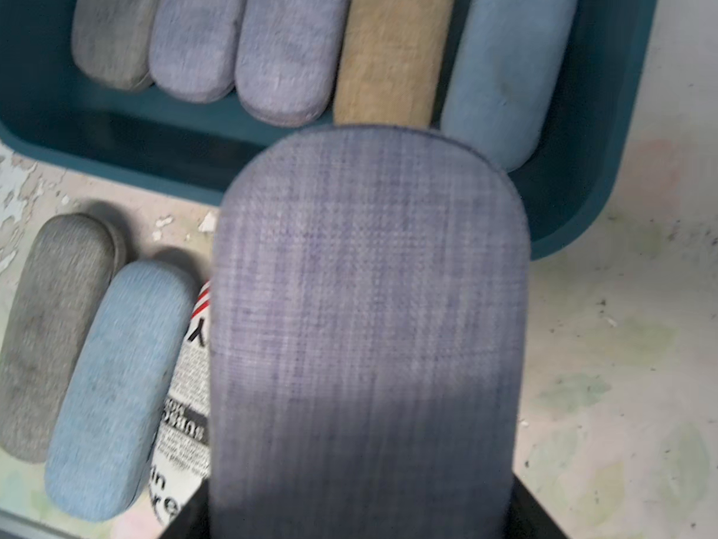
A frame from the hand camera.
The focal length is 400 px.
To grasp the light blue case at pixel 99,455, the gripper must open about 6 centimetres.
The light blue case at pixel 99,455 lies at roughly 25 centimetres from the camera.
